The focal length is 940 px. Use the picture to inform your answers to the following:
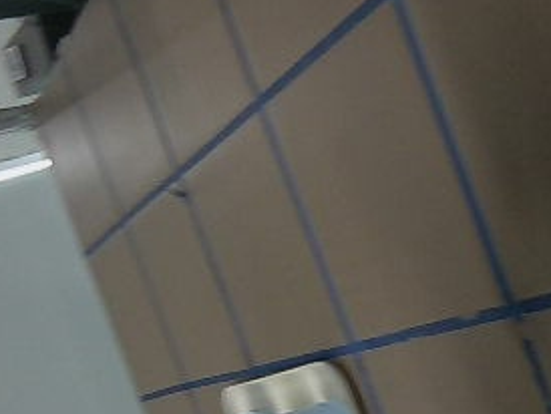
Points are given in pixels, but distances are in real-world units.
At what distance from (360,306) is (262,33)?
24.9cm

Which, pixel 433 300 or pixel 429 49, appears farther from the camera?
pixel 433 300

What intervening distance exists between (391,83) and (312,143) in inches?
5.30

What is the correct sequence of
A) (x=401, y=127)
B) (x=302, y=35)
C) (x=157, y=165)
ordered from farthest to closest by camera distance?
1. (x=157, y=165)
2. (x=302, y=35)
3. (x=401, y=127)

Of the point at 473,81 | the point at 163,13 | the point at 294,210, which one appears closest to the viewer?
the point at 473,81

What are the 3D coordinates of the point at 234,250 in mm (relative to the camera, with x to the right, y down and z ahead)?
(-43, 46, 1002)

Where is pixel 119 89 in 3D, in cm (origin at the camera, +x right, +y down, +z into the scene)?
(-18.1, -13.8, 115.1)

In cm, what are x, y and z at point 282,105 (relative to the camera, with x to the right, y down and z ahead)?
(0.7, -8.8, 82.5)

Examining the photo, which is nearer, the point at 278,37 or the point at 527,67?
the point at 527,67

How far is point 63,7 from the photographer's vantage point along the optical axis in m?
1.204

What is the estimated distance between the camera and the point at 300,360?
94.6 centimetres

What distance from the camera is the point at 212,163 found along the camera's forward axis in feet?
3.240

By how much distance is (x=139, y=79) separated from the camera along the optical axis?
1.088 meters

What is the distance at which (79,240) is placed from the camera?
149.0cm

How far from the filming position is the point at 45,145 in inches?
58.42

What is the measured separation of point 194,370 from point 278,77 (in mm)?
527

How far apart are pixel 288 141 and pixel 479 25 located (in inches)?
11.18

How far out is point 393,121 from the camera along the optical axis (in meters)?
0.692

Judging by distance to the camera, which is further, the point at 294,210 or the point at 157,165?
the point at 157,165

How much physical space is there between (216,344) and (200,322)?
0.132 feet

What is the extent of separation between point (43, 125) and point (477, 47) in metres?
0.989

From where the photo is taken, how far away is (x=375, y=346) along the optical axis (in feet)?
2.662

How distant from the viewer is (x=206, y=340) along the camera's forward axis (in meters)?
1.152
